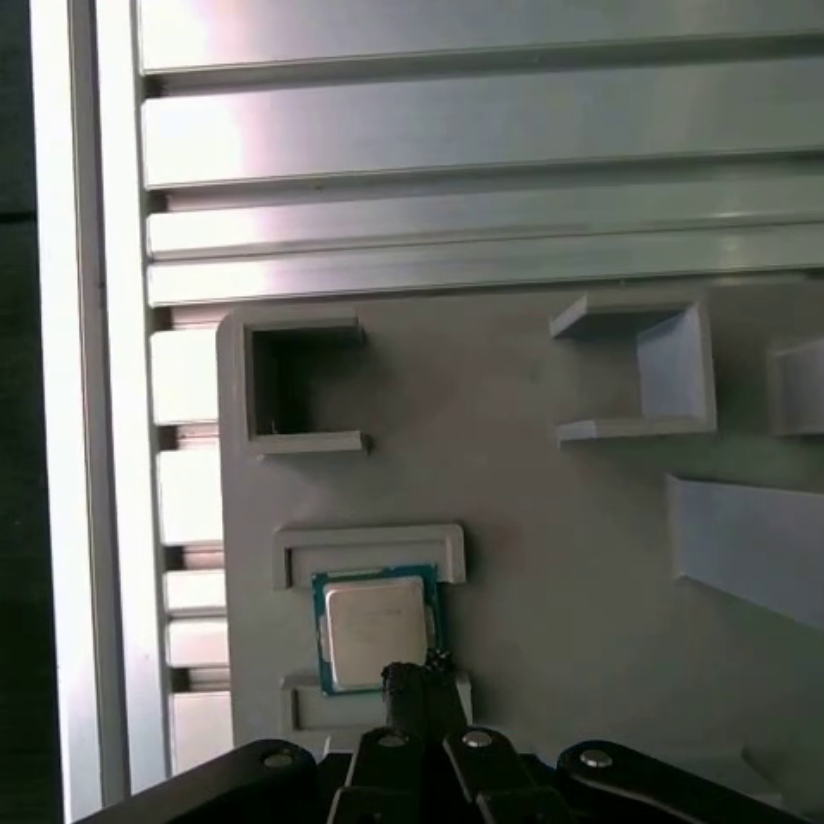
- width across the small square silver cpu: 0.034 m
